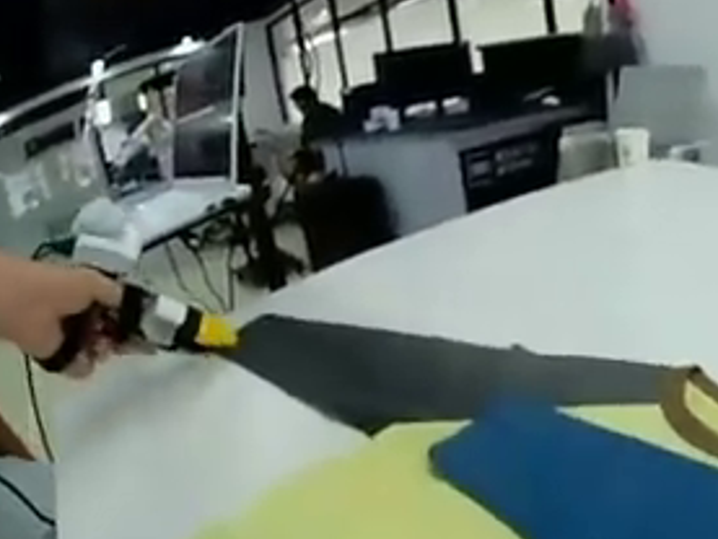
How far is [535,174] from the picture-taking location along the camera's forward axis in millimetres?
2468

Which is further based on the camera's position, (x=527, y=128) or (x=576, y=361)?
(x=527, y=128)

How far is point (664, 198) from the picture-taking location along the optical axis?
773 mm

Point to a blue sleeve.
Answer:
[688, 537]

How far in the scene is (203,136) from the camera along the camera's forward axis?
84.8cm

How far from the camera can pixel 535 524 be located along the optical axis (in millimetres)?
252

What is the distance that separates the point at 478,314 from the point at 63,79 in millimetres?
6614

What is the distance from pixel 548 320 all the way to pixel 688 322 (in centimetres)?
12.6

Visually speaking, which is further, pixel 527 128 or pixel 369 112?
pixel 369 112

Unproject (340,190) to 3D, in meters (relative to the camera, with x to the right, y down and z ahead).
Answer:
(-0.106, -0.426, 2.946)

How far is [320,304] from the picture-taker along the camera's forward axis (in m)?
0.638

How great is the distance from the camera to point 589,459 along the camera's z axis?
28.2 centimetres

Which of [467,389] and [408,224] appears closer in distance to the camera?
[467,389]

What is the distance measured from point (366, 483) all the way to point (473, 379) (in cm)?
12.5

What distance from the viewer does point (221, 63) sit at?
77.0 centimetres

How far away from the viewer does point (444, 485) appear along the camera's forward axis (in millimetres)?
302

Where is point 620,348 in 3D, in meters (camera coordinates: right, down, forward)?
(0.205, 0.058, 0.394)

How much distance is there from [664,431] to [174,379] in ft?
1.534
